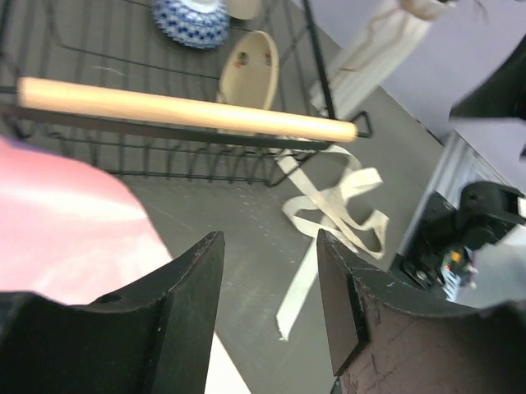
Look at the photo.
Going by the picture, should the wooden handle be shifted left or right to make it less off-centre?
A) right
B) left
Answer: A
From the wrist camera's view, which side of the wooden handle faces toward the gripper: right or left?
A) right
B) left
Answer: A
